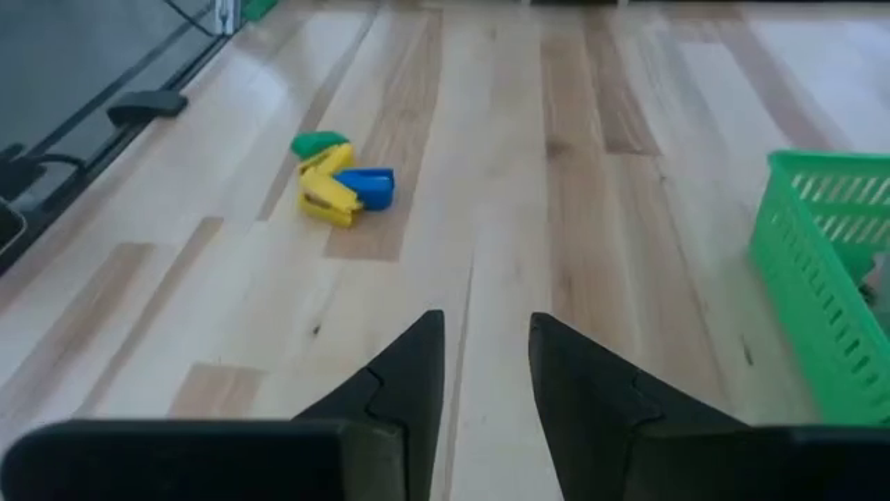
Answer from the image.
Q1. If this image were spun half a turn, would the gripper appear left of the blue block at (369, 181)?
A1. yes

Q2. Would a small pan to the right move the green basket at (821, 279) closer to the edge of the picture?
A2. no

